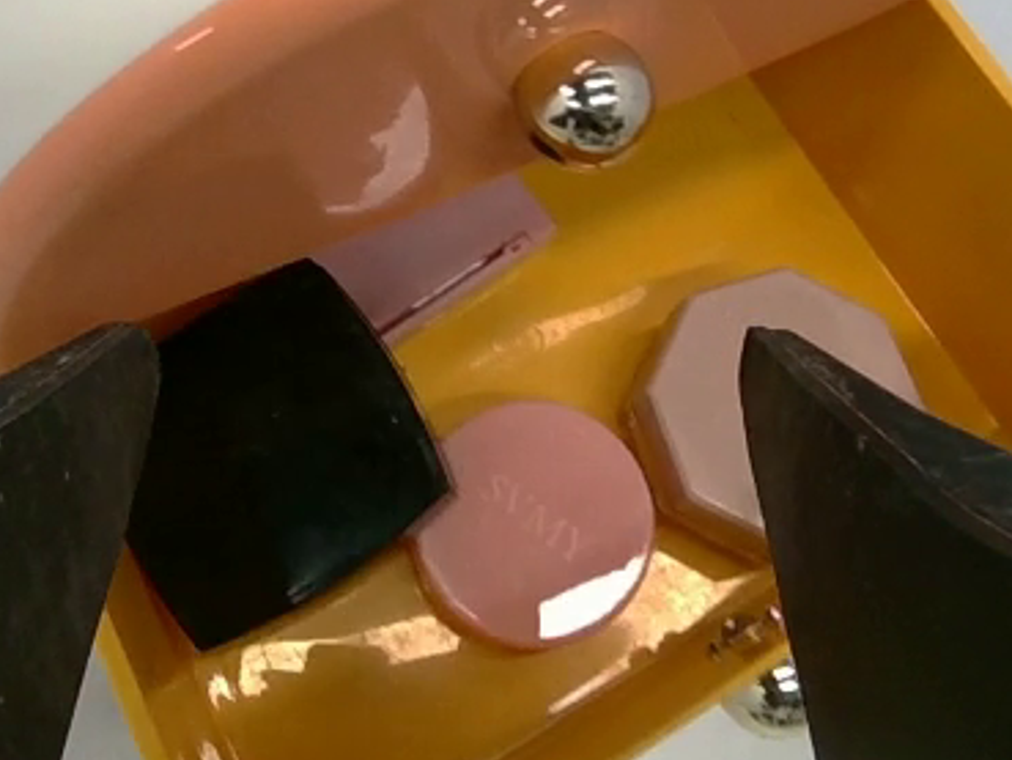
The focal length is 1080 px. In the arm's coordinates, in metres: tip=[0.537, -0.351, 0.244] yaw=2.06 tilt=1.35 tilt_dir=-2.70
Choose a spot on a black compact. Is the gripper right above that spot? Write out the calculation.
Black compact: at (283, 440)
Where the gripper would land: (390, 490)
Offset right in the image ≈ -0.023 m
Offset up in the image ≈ 0.010 m
Image right, in the arm's axes = (cos(yaw), sin(yaw)) = (cos(2.06), sin(2.06)) = (-0.470, 0.883)
Image up, in the arm's axes = (-sin(yaw), cos(yaw)) = (-0.883, -0.470)
Move = offset right * image right + offset up * image up = -0.023 * (-0.470, 0.883) + 0.010 * (-0.883, -0.470) = (0.002, -0.025) m
Goal = tip + move = (0.537, -0.351) + (0.002, -0.025) = (0.539, -0.376) m
Length of the move = sqrt(0.002^2 + (-0.025)^2) = 0.025 m
Lined up (within 0.02 m)? 0.025 >= 0.02, so no
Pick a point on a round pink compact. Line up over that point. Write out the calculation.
Round pink compact: at (547, 525)
Where the gripper would land: (390, 490)
Offset right in the image ≈ 0.037 m
Offset up in the image ≈ -0.004 m
Image right, in the arm's axes = (cos(yaw), sin(yaw)) = (cos(2.06), sin(2.06)) = (-0.470, 0.883)
Image up, in the arm's axes = (-sin(yaw), cos(yaw)) = (-0.883, -0.470)
Move = offset right * image right + offset up * image up = 0.037 * (-0.470, 0.883) + (-0.004) * (-0.883, -0.470) = (-0.014, 0.035) m
Goal = tip + move = (0.537, -0.351) + (-0.014, 0.035) = (0.523, -0.316) m
Length of the move = sqrt((-0.014)^2 + 0.035^2) = 0.038 m
Lined up before moving (within 0.02 m)? 0.038 >= 0.02, so no
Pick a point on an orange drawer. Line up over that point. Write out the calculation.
Orange drawer: at (969, 220)
Where the gripper would land: (390, 490)
Offset right in the image ≈ 0.137 m
Offset up in the image ≈ 0.066 m
Image right, in the arm's axes = (cos(yaw), sin(yaw)) = (cos(2.06), sin(2.06)) = (-0.470, 0.883)
Image up, in the arm's axes = (-sin(yaw), cos(yaw)) = (-0.883, -0.470)
Move = offset right * image right + offset up * image up = 0.137 * (-0.470, 0.883) + 0.066 * (-0.883, -0.470) = (-0.123, 0.090) m
Goal = tip + move = (0.537, -0.351) + (-0.123, 0.090) = (0.414, -0.261) m
Length of the move = sqrt((-0.123)^2 + 0.090^2) = 0.152 m
Lined up before moving (within 0.02 m)? 0.152 >= 0.02, so no
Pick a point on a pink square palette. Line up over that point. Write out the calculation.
Pink square palette: at (437, 256)
Where the gripper would land: (390, 490)
Offset right in the image ≈ 0.011 m
Offset up in the image ≈ 0.061 m
Image right, in the arm's axes = (cos(yaw), sin(yaw)) = (cos(2.06), sin(2.06)) = (-0.470, 0.883)
Image up, in the arm's axes = (-sin(yaw), cos(yaw)) = (-0.883, -0.470)
Move = offset right * image right + offset up * image up = 0.011 * (-0.470, 0.883) + 0.061 * (-0.883, -0.470) = (-0.059, -0.019) m
Goal = tip + move = (0.537, -0.351) + (-0.059, -0.019) = (0.478, -0.370) m
Length of the move = sqrt((-0.059)^2 + (-0.019)^2) = 0.062 m
Lined up before moving (within 0.02 m)? 0.062 >= 0.02, so no
